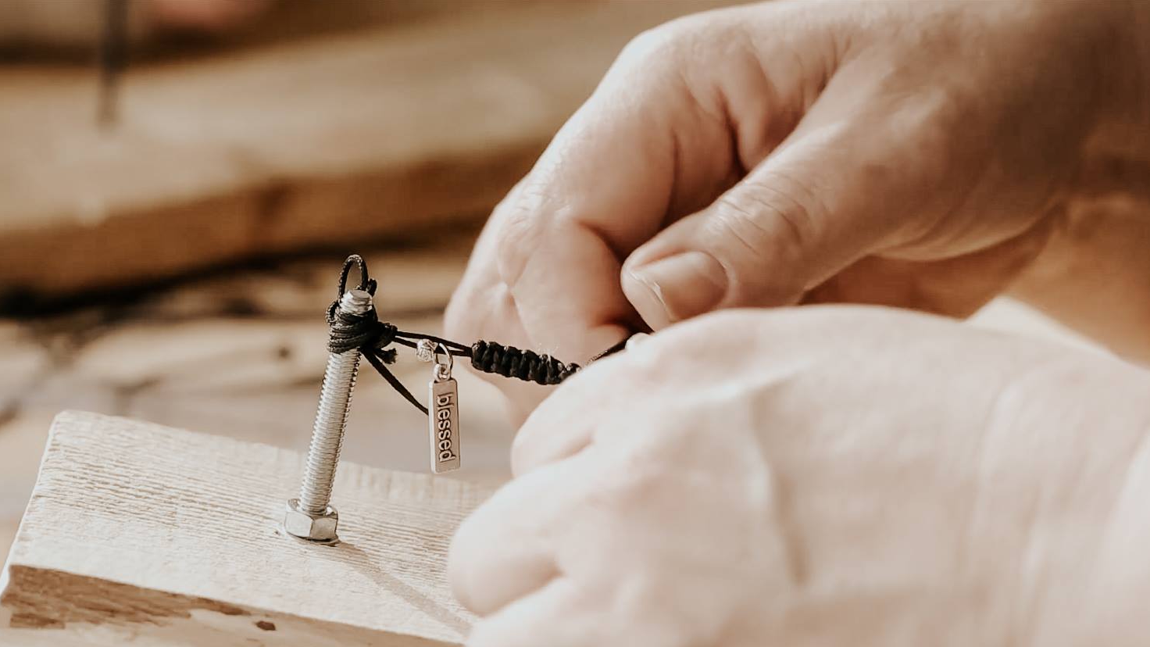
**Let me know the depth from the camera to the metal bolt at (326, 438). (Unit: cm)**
~33 cm.

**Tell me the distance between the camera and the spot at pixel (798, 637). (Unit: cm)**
~26 cm.

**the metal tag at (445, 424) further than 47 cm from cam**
No.

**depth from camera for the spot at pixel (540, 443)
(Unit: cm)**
~29 cm.

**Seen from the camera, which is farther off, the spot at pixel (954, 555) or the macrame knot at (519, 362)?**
The macrame knot at (519, 362).

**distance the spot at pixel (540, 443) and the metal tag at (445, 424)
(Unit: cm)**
~5 cm.

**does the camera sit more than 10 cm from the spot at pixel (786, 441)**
Yes.

